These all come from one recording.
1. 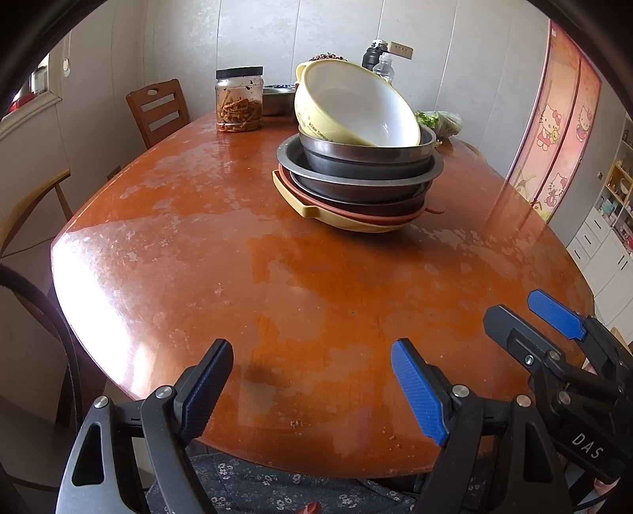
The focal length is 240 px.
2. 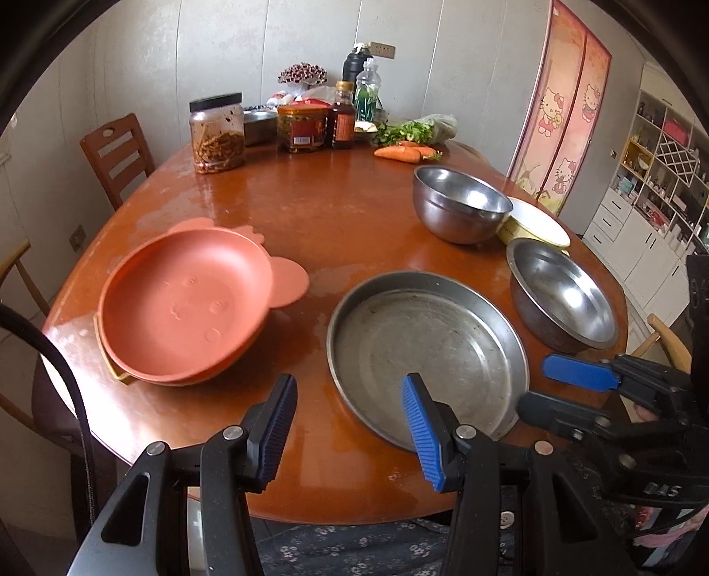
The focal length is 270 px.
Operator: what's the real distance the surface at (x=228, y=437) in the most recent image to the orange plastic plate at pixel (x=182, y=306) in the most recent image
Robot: 143 millimetres
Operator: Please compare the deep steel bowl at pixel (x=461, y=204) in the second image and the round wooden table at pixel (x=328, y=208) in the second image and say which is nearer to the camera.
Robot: The deep steel bowl
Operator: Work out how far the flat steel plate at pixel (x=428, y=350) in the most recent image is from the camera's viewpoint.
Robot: 184 millimetres
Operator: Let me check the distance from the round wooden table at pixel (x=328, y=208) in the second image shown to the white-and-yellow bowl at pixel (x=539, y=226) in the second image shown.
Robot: 297 millimetres
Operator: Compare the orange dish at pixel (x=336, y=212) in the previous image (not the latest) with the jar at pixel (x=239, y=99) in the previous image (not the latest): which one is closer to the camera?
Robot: The orange dish
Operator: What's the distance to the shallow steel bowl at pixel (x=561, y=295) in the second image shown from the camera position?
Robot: 243 millimetres
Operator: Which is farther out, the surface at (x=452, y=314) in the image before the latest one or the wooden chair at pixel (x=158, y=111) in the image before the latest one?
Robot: The wooden chair at pixel (x=158, y=111) in the image before the latest one
